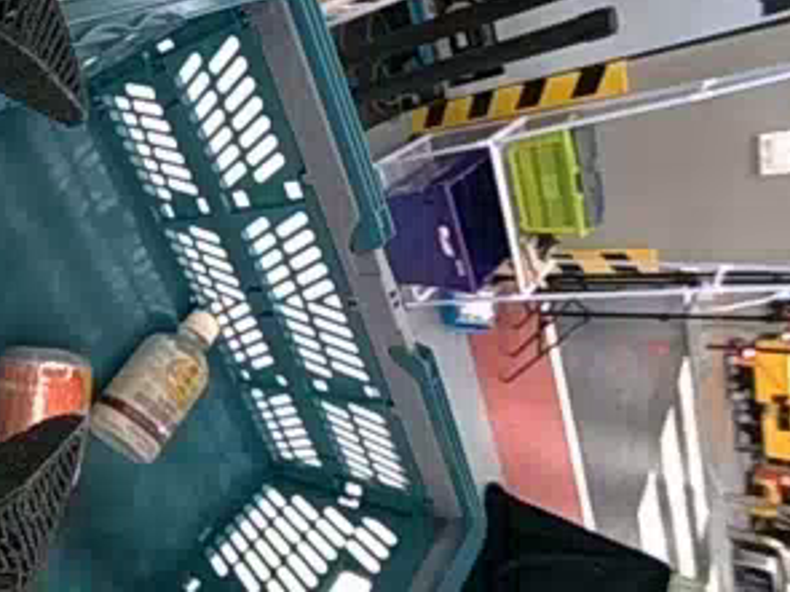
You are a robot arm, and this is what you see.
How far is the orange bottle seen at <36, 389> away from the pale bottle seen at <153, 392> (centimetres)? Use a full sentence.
Taking depth into account, the orange bottle seen at <36, 389> and the pale bottle seen at <153, 392> are 9.3cm apart.
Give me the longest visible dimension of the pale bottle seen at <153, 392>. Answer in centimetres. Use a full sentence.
The longest side of the pale bottle seen at <153, 392> is approximately 13.8cm.
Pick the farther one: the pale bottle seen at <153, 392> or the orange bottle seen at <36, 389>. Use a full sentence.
From the camera's viewpoint, the farther of the pale bottle seen at <153, 392> and the orange bottle seen at <36, 389> is the pale bottle.
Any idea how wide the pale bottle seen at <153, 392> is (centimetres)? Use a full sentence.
The real width of the pale bottle seen at <153, 392> is roughly 6.6cm.
